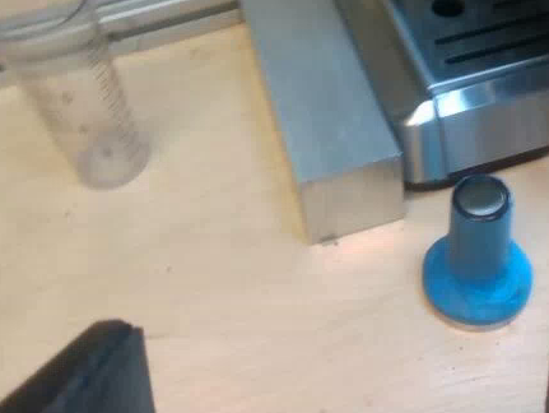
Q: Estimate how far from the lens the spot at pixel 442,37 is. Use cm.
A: I'd estimate 38.3 centimetres.
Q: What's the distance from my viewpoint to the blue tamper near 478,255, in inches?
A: Somewhere near 12.7 inches.
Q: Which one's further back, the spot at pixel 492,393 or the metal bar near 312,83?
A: the metal bar near 312,83
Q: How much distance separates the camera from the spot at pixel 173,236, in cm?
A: About 40.9 centimetres.
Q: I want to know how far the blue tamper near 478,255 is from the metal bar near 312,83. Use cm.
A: Roughly 12.6 centimetres.
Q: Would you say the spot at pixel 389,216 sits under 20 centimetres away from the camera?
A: No.
